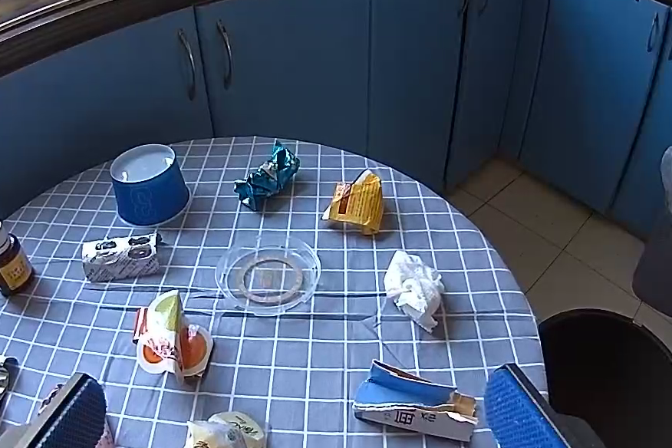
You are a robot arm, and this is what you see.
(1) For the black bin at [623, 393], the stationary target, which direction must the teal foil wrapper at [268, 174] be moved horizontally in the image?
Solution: right
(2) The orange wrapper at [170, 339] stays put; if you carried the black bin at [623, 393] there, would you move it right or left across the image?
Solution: left
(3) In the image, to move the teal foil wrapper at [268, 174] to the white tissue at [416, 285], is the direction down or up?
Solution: down
